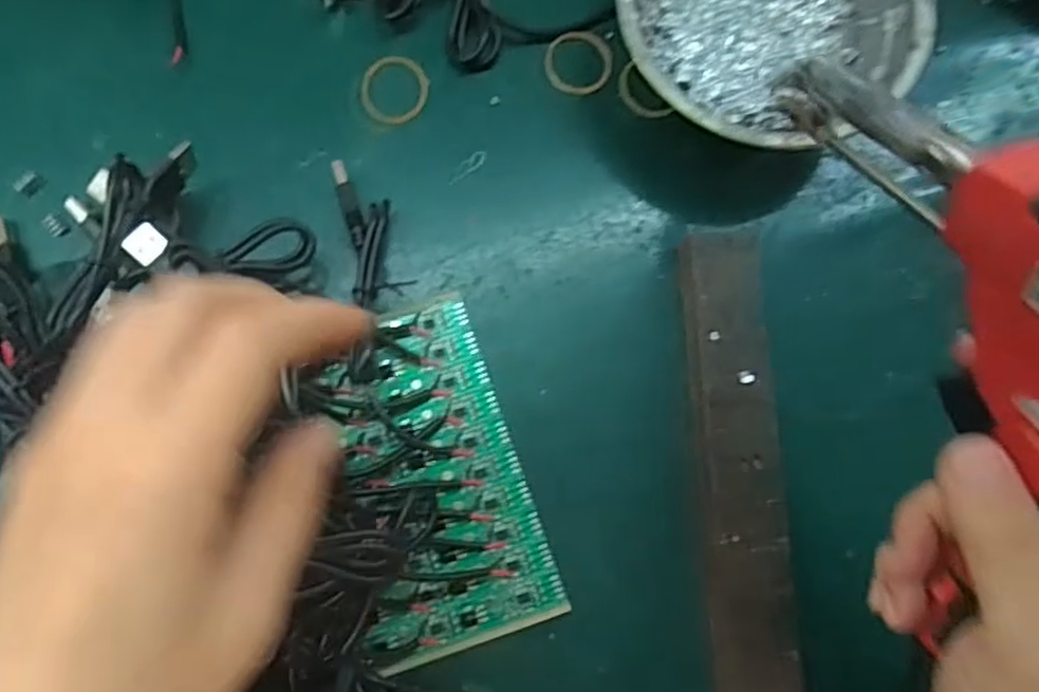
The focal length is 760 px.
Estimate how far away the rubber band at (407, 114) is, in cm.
33.7
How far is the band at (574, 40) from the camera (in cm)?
34.1
